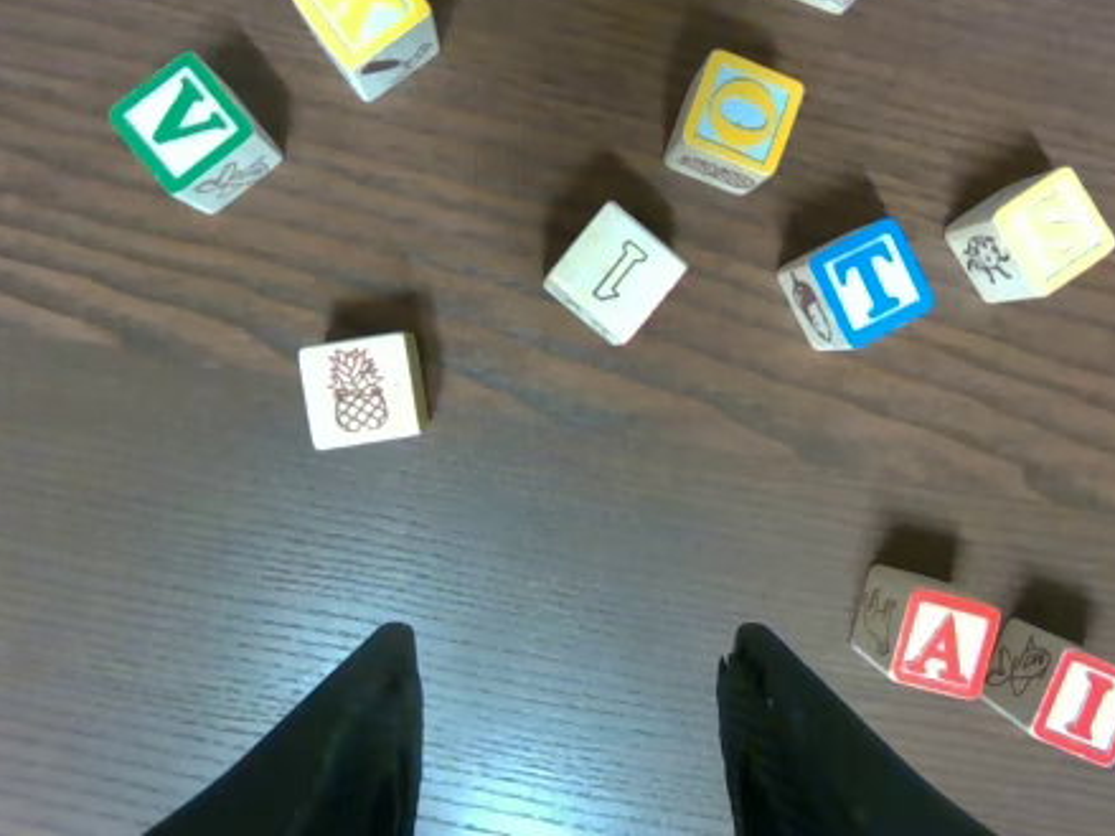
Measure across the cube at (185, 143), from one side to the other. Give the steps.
True span ≈ 3.0 cm
Opposite edges: (153, 171), (237, 101)
Apparent span = √((237 − 153)² + (171 − 101)²) = 109 px
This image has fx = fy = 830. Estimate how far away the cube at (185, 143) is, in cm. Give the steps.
Depth = focal length × true span / apparent span = 830 × 3.0 / 109 = 22.8 cm
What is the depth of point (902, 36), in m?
0.275
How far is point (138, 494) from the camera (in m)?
0.260
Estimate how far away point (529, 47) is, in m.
0.266
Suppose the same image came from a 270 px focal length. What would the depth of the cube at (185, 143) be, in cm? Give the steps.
Depth = focal length × true span / apparent span = 270 × 3.0 / 109 = 7.4 cm
